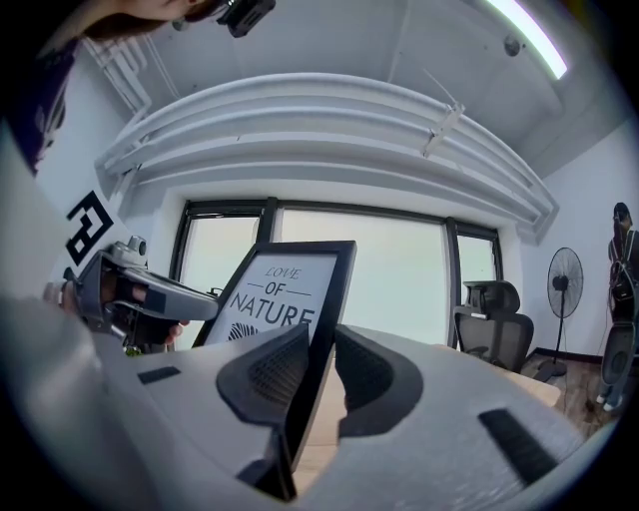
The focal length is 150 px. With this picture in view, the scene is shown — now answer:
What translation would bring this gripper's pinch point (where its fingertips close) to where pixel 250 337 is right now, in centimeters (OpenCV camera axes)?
(-3.5, -0.3, -3.1)

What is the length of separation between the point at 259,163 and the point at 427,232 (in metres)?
1.559

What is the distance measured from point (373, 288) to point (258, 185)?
1180mm

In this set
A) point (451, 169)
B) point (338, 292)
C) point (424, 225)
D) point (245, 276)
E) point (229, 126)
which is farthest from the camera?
point (424, 225)

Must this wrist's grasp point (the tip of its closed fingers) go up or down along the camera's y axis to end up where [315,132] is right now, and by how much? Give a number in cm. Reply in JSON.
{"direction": "up", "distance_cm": 75.6}

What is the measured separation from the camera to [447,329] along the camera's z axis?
102.8 cm

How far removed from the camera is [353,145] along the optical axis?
2.851 feet

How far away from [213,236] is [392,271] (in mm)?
1596

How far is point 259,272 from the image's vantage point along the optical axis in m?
0.160

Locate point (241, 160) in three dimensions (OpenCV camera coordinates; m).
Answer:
(-0.614, -0.692, 0.950)

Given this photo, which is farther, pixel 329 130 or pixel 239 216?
pixel 239 216

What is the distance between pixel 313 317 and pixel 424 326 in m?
1.425

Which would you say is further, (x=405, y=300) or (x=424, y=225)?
(x=424, y=225)

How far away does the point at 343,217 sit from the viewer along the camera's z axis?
1260 mm

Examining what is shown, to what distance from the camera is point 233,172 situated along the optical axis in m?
0.937

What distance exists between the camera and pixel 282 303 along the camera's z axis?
5.22 inches

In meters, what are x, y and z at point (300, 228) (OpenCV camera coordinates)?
(-0.186, -0.197, 1.227)

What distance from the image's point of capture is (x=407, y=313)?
1.092 m

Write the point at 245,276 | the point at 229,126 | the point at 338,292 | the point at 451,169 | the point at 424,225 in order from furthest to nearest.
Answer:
the point at 424,225, the point at 451,169, the point at 229,126, the point at 245,276, the point at 338,292

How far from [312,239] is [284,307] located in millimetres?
1092

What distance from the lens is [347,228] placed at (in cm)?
123.9

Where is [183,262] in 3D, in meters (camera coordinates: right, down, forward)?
(-1.300, 0.105, 1.104)

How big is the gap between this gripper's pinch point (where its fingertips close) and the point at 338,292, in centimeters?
3.2

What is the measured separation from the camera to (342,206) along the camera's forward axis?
1212 mm

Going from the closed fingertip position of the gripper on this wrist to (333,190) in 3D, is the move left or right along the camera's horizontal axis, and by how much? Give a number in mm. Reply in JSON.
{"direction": "right", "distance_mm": 89}

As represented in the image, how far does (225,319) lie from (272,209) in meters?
1.133

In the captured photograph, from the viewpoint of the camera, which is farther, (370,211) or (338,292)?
(370,211)
